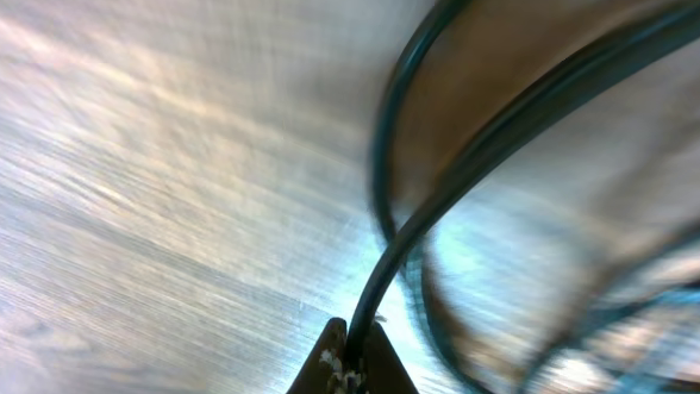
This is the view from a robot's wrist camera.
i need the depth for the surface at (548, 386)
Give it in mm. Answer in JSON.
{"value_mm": 129}
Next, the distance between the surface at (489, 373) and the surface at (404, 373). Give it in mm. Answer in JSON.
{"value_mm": 85}
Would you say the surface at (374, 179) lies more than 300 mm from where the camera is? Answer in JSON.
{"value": false}
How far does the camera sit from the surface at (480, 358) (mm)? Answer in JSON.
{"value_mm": 132}
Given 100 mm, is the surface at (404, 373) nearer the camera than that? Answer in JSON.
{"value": true}
